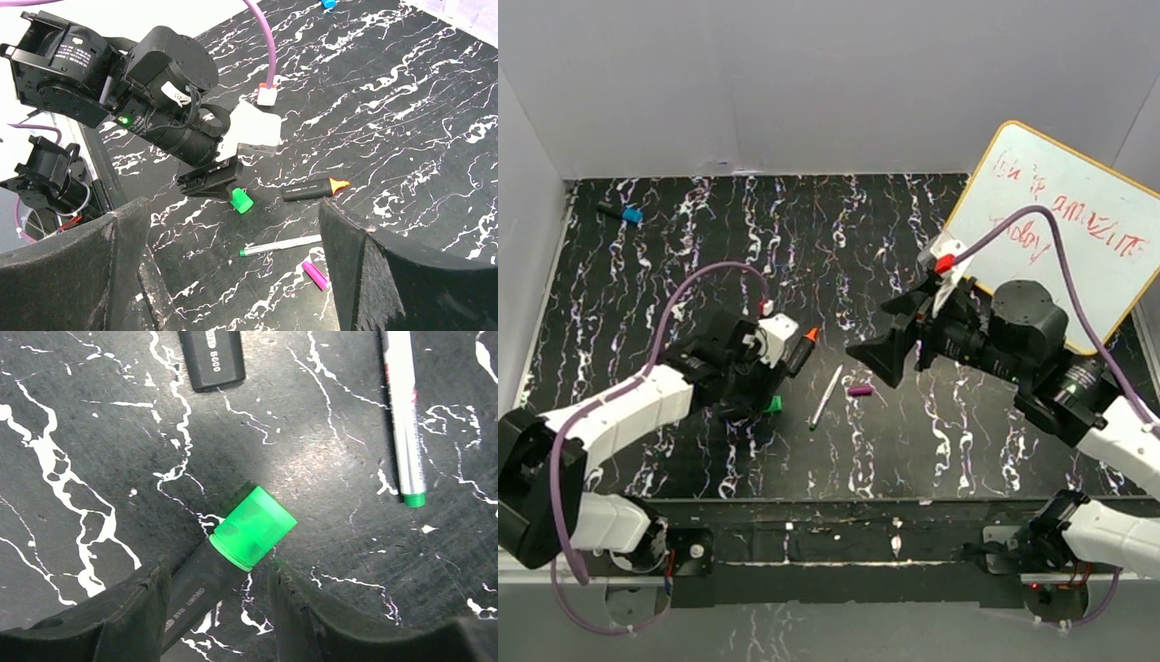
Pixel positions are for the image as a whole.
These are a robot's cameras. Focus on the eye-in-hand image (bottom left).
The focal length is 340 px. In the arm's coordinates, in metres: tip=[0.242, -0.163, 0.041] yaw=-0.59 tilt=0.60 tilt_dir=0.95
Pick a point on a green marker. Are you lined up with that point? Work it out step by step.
Green marker: at (199, 582)
Going straight down, the gripper lands at: (217, 550)
Gap right in the image ~ -0.009 m
Gap up in the image ~ -0.018 m
Image right, in the arm's axes = (cos(yaw), sin(yaw)) = (cos(-0.59), sin(-0.59)) = (0.831, -0.556)
Image up, in the arm's axes = (-sin(yaw), cos(yaw)) = (0.556, 0.831)
Move = gap right * image right + gap up * image up = -0.009 * (0.831, -0.556) + (-0.018) * (0.556, 0.831) = (-0.017, -0.010) m
New position = tip + move = (0.242, -0.163) + (-0.017, -0.010) = (0.225, -0.173) m
Distance to move = sqrt((-0.017)**2 + (-0.010)**2) = 0.01972 m
Lined up (within 0.02 m)? 0.01972 < 0.02, so yes
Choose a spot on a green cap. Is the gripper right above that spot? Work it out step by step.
Green cap: at (253, 525)
Going straight down, the gripper lands at: (217, 550)
Gap right in the image ~ 0.017 m
Gap up in the image ~ 0.014 m
Image right, in the arm's axes = (cos(yaw), sin(yaw)) = (cos(-0.59), sin(-0.59)) = (0.831, -0.556)
Image up, in the arm's axes = (-sin(yaw), cos(yaw)) = (0.556, 0.831)
Move = gap right * image right + gap up * image up = 0.017 * (0.831, -0.556) + 0.014 * (0.556, 0.831) = (0.022, 0.002) m
New position = tip + move = (0.242, -0.163) + (0.022, 0.002) = (0.264, -0.161) m
Distance to move = sqrt(0.022**2 + 0.002**2) = 0.022 m
Lined up (within 0.02 m)? 0.022 >= 0.02, so no
